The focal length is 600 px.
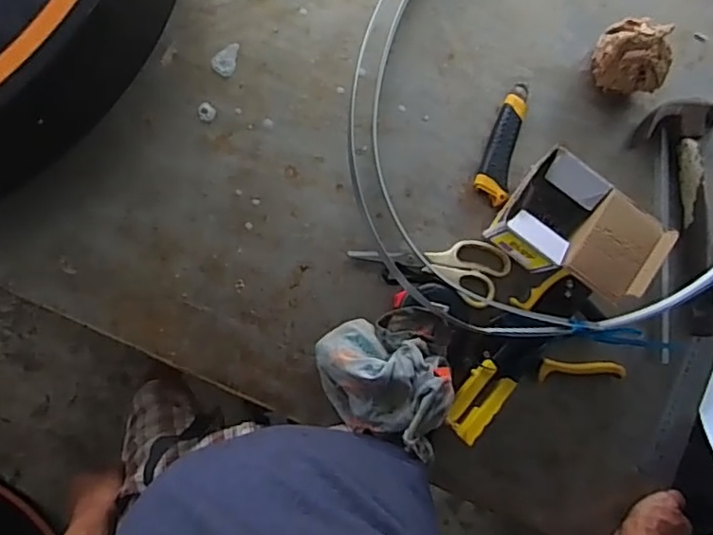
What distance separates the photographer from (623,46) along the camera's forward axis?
0.70 meters

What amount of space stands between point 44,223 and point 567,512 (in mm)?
693

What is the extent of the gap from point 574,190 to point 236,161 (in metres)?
0.39

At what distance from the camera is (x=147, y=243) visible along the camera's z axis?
67.5 centimetres

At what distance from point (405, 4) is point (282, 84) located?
182 millimetres

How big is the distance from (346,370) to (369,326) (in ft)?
0.22

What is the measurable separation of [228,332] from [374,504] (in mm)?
308

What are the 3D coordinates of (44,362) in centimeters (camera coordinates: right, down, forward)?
(-71.3, 21.8, 136.0)

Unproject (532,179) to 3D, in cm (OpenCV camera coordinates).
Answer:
(19.5, -9.7, 66.2)

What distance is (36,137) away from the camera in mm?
694

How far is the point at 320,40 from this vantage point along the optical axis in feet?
2.38

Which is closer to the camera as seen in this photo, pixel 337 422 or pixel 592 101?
pixel 337 422

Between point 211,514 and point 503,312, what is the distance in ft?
1.35

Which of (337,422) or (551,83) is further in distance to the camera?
(551,83)

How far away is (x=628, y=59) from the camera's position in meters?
0.70

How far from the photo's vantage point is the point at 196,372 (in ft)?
2.23

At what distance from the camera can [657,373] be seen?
72.4cm

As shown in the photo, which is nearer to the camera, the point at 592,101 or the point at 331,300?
the point at 331,300

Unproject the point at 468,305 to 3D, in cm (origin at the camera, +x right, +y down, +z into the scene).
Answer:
(13.0, 4.5, 69.1)

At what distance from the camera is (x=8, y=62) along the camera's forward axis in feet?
1.76

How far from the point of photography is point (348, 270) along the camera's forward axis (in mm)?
697
